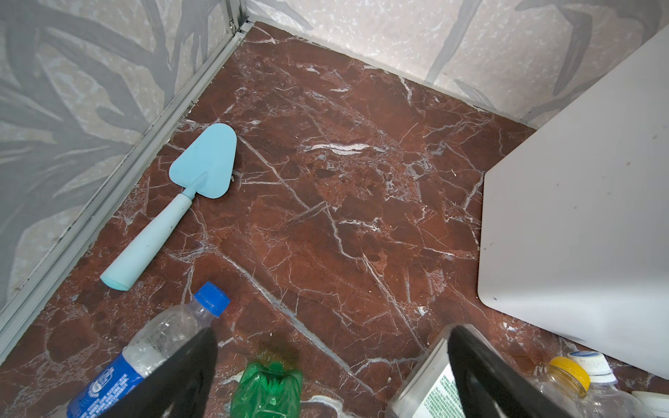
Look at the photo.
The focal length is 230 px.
Could a small rightward step, from the camera's view, help line the gripper up with the light-blue trowel?
A. no B. yes
Answer: A
Would the horizontal pixel coordinate of the centre be smaller than that of the light-blue trowel?
A. yes B. no
Answer: B
If the column index for the green bottle at pixel x=268, y=388 were accidentally copied from the blue-capped bottle at pixel x=158, y=340, would it be too large or too small, with columns numbered left to right?
A. too large B. too small
Answer: B
Which side of the green bottle at pixel x=268, y=388, right or left from the camera's view, is farther from the blue-capped bottle at pixel x=158, y=340 for a hand to reach in?
A. right B. left
Answer: A
